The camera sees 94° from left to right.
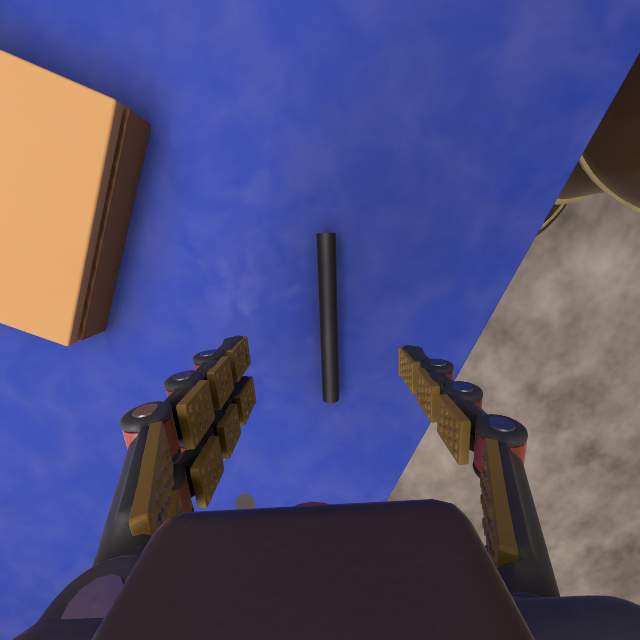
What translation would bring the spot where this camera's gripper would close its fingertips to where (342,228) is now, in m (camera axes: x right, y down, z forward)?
(0.016, -0.108, 0.082)

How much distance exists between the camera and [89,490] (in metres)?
0.32

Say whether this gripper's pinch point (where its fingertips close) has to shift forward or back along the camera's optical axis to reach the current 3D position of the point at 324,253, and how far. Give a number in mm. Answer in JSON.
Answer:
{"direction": "forward", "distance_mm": 72}

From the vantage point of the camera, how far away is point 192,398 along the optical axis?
0.11 metres

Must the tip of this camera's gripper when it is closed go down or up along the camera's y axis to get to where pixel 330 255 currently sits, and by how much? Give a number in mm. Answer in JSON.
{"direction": "up", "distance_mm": 83}

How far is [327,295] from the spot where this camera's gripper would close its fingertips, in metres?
0.10

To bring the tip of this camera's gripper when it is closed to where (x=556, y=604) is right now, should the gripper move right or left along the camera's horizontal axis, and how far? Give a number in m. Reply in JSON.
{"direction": "right", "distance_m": 0.028}

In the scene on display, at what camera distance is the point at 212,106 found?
0.742 feet

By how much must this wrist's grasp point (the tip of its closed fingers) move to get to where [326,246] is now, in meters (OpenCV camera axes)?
(0.002, -0.090, 0.071)

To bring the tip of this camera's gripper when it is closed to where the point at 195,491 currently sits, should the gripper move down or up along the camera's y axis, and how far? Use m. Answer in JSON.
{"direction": "down", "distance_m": 0.032}

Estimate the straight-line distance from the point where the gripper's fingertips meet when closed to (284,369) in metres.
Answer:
0.12

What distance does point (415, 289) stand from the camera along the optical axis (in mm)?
261

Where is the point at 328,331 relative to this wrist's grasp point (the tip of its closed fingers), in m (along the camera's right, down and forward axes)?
(0.004, -0.022, 0.089)

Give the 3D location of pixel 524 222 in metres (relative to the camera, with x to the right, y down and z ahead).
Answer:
(0.170, -0.081, 0.246)

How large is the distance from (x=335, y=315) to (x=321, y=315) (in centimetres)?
1.2

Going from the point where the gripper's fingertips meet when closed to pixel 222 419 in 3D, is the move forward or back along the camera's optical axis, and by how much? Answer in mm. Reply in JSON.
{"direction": "back", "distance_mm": 28}

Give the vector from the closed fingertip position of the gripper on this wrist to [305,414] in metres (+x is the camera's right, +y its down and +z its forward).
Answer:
(-0.017, 0.062, 0.127)

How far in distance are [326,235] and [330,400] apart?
0.477 feet

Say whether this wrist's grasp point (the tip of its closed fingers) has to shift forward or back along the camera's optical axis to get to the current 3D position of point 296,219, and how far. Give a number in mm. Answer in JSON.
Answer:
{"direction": "forward", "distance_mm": 81}
